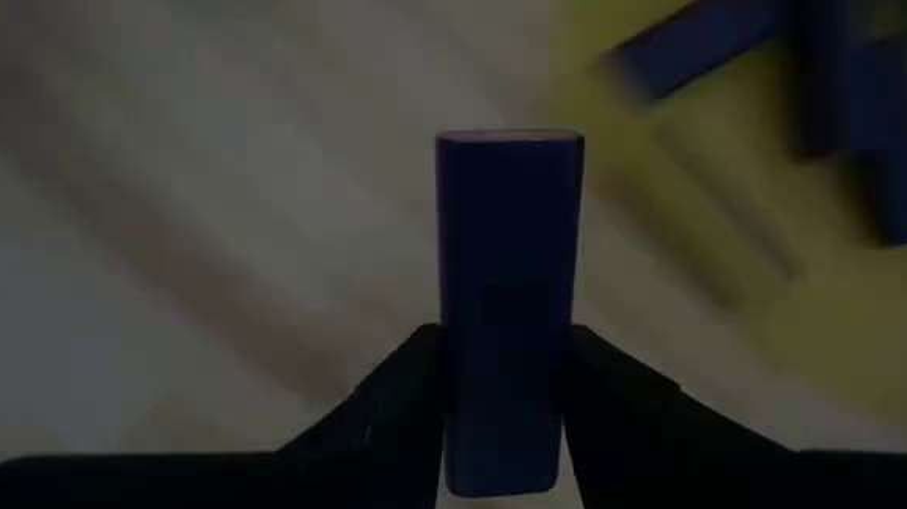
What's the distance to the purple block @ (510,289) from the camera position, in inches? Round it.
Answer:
3 inches.
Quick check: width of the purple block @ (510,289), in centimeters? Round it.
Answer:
About 2 centimeters, judging by the image.
